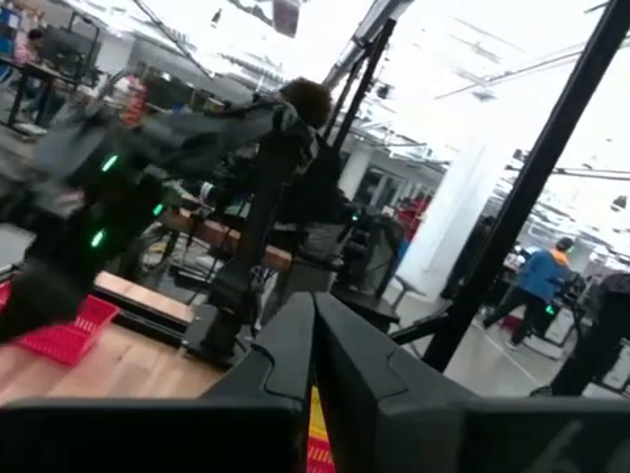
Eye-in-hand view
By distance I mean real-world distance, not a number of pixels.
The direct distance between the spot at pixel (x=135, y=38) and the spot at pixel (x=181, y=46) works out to 55cm.
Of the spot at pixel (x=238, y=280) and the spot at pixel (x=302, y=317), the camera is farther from the spot at pixel (x=238, y=280).
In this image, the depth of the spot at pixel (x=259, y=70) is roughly 503cm.
